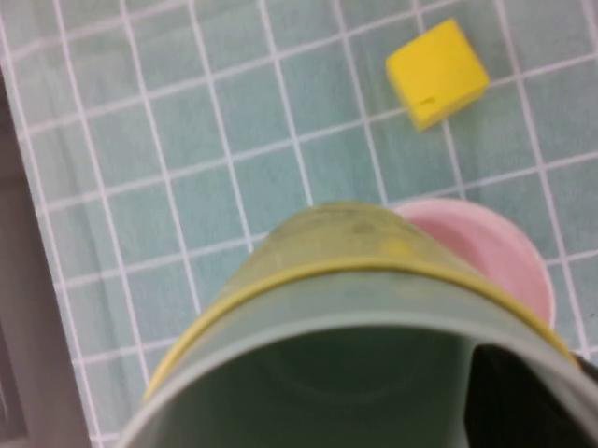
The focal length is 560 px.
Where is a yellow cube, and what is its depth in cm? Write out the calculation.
Pixel: (436, 75)
Endpoints: (415, 39), (456, 109)
Size in the image = sqrt((456 - 415)**2 + (109 - 39)**2) = 81 px
Real size ~ 3.9 cm
Depth = focal length * real size / size in the image = 560 * 3.9 / 81 = 27.0 cm
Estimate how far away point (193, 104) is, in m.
0.321
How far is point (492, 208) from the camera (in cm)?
28.7
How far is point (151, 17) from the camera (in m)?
0.326
